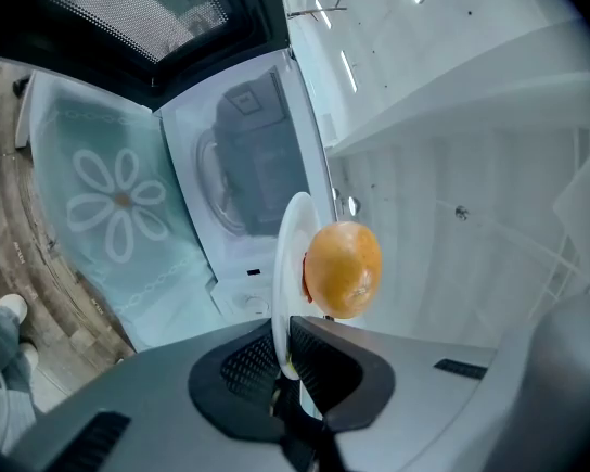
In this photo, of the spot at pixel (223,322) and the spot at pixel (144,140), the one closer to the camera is the spot at pixel (144,140).
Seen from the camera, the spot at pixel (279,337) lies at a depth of 91 millimetres.
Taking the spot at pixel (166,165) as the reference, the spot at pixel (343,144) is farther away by 3139 millimetres.
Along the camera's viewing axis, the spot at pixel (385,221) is 4365 millimetres out.
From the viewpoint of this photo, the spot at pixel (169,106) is 187 millimetres away.
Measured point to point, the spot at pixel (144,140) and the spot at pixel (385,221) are 5041 millimetres apart.
